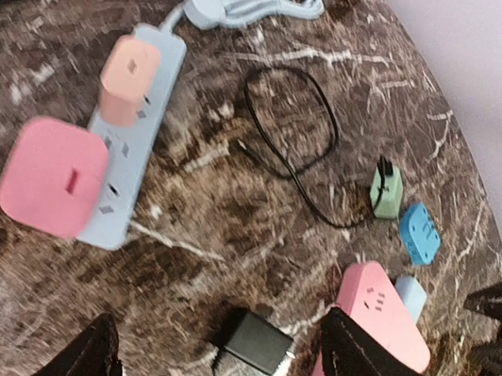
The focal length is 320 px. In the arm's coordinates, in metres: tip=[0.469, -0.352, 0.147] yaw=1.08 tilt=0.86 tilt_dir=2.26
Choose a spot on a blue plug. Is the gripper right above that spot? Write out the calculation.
Blue plug: at (420, 236)
Spot straight below the gripper: (143, 298)
Error right in the image: about 0.301 m
Error up in the image: about 0.039 m
Image right, in the arm's axes = (cos(yaw), sin(yaw)) = (cos(1.08), sin(1.08)) = (0.471, 0.882)
Image up, in the arm's axes = (-sin(yaw), cos(yaw)) = (-0.882, 0.471)
Move = error right * image right + error up * image up = 0.301 * (0.471, 0.882) + 0.039 * (-0.882, 0.471) = (0.107, 0.284) m
New position = tip + move = (0.469, -0.352) + (0.107, 0.284) = (0.576, -0.068) m
Distance to move = sqrt(0.107^2 + 0.284^2) = 0.303 m
Lined up (within 0.02 m)? 0.303 >= 0.02, so no
